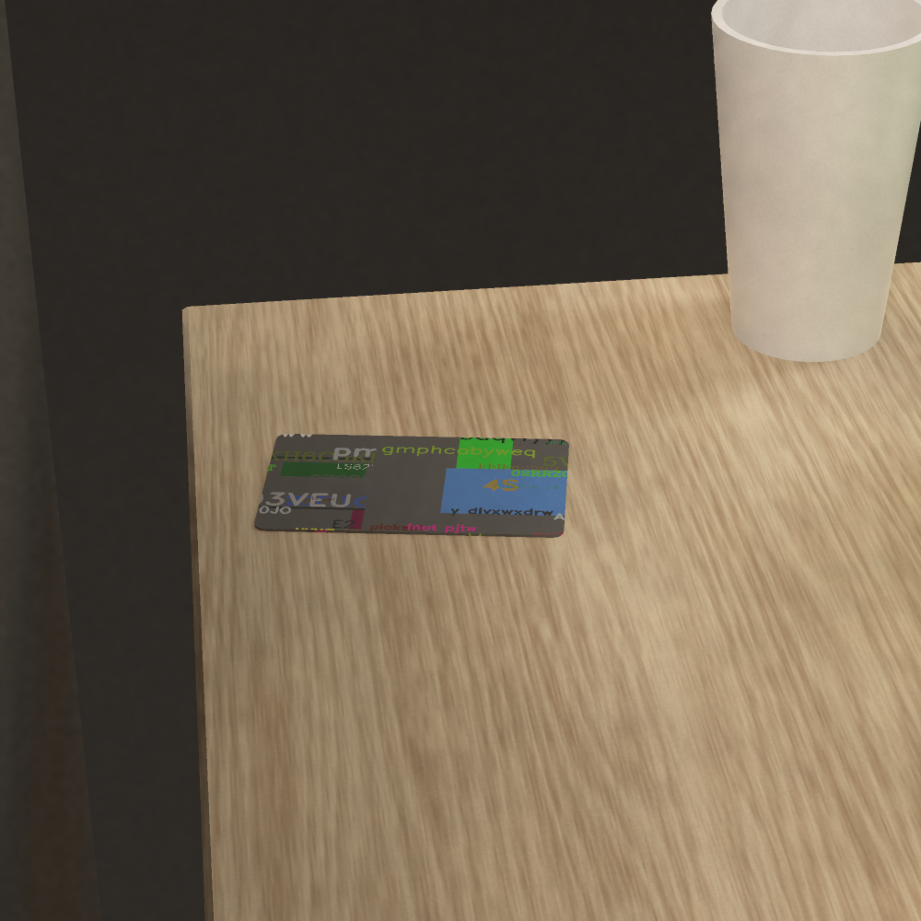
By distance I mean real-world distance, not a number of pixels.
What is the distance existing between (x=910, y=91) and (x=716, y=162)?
205.9 cm

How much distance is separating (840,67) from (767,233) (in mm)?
60

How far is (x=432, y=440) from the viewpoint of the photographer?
75.6 centimetres

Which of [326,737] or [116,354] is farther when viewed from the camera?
[116,354]

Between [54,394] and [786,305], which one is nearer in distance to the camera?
[786,305]

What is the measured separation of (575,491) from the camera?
73.1cm

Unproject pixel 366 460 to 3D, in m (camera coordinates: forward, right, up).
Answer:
(0.746, -0.027, 0.000)

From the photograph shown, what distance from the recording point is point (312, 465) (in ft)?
2.441

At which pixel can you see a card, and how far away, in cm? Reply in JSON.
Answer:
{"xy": [415, 485], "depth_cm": 73.3}

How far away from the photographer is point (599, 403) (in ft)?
2.546

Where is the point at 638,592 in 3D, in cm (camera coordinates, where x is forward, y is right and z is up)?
(68.5, 4.7, -3.5)

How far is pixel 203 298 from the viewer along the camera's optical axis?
252.3cm

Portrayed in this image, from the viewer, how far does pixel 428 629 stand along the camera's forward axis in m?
0.671

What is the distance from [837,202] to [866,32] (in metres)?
0.064

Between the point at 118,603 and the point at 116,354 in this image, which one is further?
the point at 116,354

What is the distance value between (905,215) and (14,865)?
84.41 inches

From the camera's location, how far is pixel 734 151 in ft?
2.537

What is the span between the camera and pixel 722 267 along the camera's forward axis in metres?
2.569
